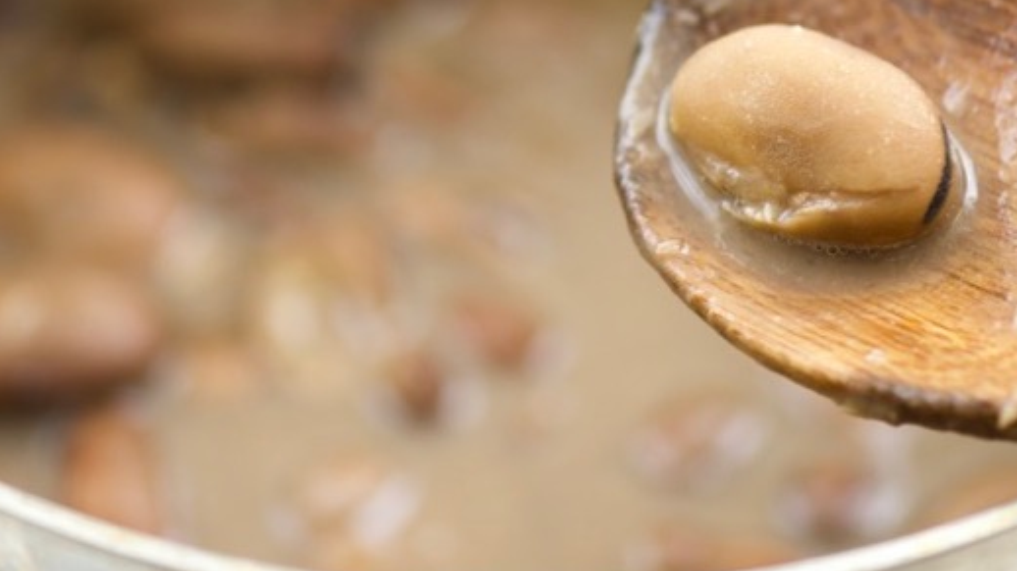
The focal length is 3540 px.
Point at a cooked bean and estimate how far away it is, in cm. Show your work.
Pixel: (811, 138)
Opposite edges: (672, 81), (959, 199)
Apparent size = sqrt((959 - 672)**2 + (199 - 81)**2) = 310 px
True size ~ 2.2 cm
Distance from the camera = focal length * true size / apparent size = 3540 * 2.2 / 310 = 25.1 cm
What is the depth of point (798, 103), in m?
0.252
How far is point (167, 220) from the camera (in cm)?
32.1
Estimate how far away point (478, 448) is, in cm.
30.9
